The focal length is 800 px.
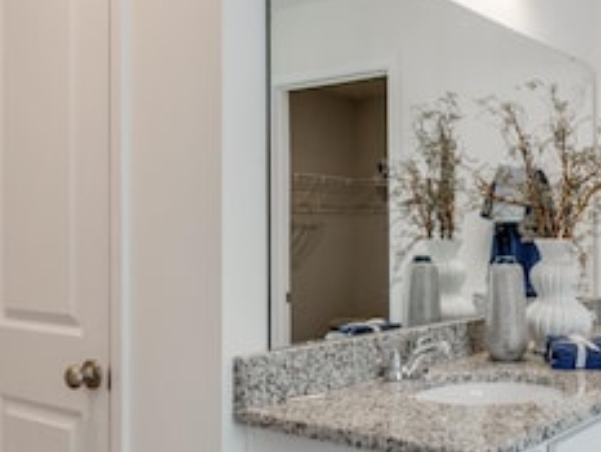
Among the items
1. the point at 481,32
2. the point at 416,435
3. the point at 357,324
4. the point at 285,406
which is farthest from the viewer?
the point at 481,32

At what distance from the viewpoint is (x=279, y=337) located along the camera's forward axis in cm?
173

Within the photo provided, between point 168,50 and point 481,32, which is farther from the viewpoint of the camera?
point 481,32

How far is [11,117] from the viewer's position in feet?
7.09

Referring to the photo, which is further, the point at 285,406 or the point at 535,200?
the point at 535,200

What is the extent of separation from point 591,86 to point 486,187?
3.06ft

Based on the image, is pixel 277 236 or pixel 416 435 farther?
pixel 277 236

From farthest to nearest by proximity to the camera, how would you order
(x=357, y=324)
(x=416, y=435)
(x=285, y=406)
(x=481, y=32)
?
(x=481, y=32)
(x=357, y=324)
(x=285, y=406)
(x=416, y=435)

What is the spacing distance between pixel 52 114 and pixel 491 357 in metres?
1.31

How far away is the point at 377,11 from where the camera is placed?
2046 millimetres

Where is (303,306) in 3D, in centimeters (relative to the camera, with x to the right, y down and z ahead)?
(1, 18, 183)

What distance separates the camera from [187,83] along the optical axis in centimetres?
171

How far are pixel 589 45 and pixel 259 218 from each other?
1.93 meters

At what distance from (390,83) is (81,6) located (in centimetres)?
76

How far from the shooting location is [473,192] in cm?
237

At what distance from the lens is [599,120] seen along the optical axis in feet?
9.88

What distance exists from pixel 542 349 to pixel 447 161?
0.63 meters

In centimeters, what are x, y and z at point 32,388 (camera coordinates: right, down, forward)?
(-63, 40, 207)

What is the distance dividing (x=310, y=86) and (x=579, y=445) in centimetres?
99

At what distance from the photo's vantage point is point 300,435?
156cm

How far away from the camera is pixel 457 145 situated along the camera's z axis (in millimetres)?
2342

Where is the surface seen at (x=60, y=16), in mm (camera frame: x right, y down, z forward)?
(-550, -493, 2029)

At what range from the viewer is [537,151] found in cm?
265
